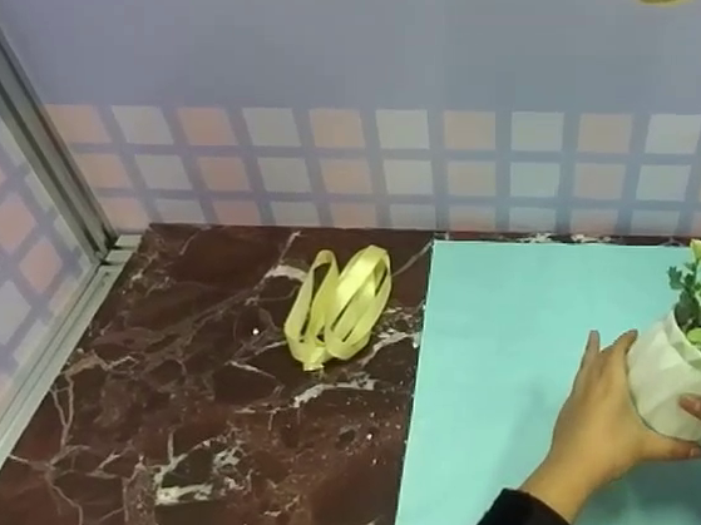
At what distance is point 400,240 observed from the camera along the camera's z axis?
85.9 cm

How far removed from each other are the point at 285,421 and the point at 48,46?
476mm

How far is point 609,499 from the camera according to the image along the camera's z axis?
0.570 meters

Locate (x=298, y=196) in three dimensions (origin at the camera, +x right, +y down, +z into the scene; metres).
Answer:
(-0.064, -0.085, 0.880)

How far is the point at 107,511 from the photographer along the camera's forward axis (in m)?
0.659

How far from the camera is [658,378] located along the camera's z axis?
0.495m

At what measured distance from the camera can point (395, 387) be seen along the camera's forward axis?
2.302ft

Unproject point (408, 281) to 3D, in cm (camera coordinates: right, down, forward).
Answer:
(7.2, 2.4, 80.8)

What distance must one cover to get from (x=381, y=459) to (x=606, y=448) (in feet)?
0.766

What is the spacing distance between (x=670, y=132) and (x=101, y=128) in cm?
67.0

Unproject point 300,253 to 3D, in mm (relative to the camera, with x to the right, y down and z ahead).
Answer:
(-61, -12, 875)

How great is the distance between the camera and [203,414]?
0.716 meters

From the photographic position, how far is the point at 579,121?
713 mm

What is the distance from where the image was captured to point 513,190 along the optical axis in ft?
2.612

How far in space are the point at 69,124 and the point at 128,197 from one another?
4.58 inches

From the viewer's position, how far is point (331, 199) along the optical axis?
2.841 ft

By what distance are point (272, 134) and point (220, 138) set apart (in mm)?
66

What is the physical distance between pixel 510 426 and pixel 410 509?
0.128 m
